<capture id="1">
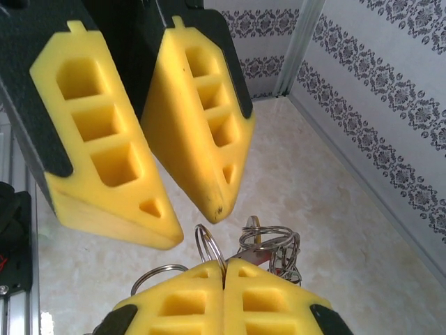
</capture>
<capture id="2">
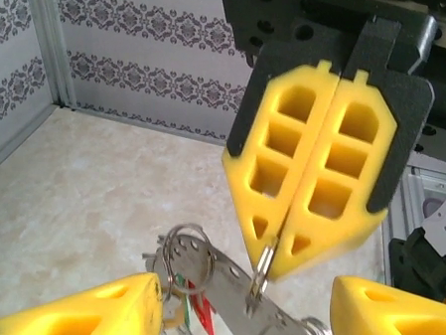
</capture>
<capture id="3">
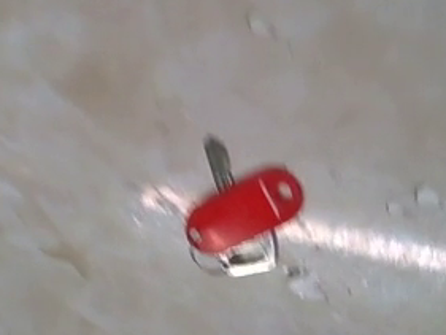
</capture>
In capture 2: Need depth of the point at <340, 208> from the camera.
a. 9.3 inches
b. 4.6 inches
b
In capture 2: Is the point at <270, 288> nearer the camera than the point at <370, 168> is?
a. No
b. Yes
a
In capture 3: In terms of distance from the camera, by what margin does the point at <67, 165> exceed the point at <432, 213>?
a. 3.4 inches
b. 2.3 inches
b
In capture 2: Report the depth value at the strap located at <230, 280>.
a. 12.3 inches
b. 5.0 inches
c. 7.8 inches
b
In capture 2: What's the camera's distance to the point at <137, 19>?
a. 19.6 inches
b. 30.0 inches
b
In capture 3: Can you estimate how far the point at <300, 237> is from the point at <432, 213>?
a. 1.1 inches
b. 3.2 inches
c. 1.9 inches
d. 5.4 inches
c
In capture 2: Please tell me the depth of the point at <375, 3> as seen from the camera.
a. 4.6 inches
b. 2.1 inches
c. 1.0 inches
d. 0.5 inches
a
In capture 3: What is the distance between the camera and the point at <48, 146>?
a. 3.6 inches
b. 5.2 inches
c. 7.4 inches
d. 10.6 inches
d
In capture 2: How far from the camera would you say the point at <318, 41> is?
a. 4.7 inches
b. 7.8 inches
a
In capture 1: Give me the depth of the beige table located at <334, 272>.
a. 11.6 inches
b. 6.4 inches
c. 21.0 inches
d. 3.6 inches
c
